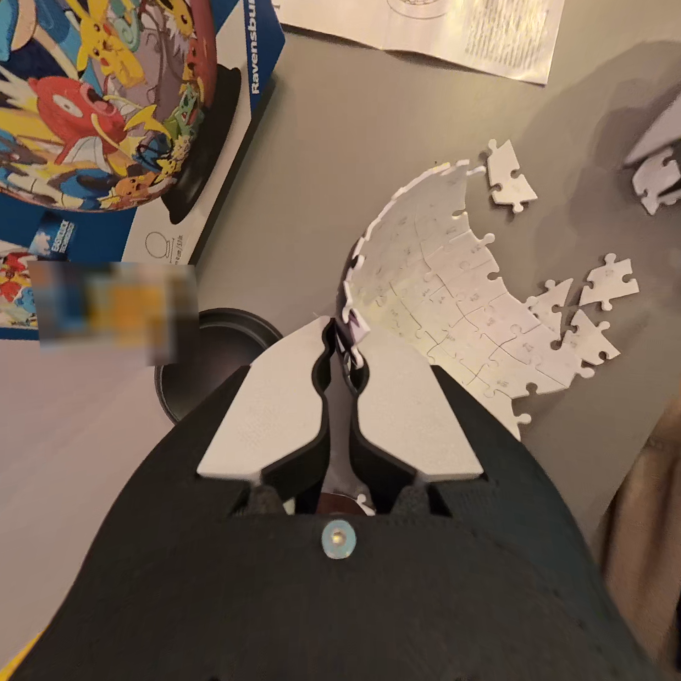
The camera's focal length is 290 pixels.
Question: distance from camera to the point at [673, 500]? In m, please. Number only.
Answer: 0.211

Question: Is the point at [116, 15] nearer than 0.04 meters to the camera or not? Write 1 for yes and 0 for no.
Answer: 0

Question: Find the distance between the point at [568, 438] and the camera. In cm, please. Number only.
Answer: 19.7

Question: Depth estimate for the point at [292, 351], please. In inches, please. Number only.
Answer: 4.0

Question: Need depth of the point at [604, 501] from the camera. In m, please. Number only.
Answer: 0.201

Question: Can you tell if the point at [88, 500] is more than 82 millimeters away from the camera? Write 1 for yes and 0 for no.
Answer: 1

